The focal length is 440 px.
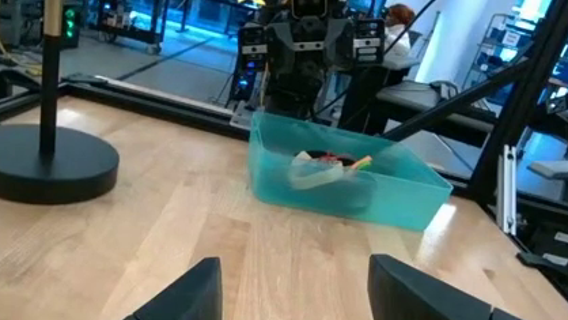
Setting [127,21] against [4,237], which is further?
[127,21]

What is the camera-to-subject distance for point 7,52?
148.04 inches

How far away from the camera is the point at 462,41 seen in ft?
13.058

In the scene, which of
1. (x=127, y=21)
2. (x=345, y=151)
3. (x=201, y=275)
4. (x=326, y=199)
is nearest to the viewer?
(x=201, y=275)

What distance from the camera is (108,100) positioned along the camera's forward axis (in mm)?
731

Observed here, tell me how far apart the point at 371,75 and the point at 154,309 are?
1.209 metres

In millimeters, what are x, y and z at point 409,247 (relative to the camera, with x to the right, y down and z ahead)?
(150, 105, 532)

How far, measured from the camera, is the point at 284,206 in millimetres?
546

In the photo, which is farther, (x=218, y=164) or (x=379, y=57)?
(x=218, y=164)

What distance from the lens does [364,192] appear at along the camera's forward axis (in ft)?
1.808

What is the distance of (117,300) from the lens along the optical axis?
31.1 centimetres

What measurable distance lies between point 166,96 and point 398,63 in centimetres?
70.4

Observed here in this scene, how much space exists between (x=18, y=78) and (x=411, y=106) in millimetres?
900

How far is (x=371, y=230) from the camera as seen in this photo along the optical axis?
0.550m

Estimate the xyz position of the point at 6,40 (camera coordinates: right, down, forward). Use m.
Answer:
(-2.577, -1.111, 3.966)

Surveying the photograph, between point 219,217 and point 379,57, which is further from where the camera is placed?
point 379,57

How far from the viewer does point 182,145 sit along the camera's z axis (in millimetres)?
652

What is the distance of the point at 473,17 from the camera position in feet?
12.843

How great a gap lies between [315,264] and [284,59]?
26.6 centimetres

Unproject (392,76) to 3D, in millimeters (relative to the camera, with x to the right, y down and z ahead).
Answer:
(315, -242, 1345)

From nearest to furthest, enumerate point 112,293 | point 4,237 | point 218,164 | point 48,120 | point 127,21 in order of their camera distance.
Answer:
point 112,293 < point 4,237 < point 48,120 < point 218,164 < point 127,21

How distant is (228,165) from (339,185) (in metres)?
0.169

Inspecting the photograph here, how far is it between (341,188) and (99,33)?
5293 mm
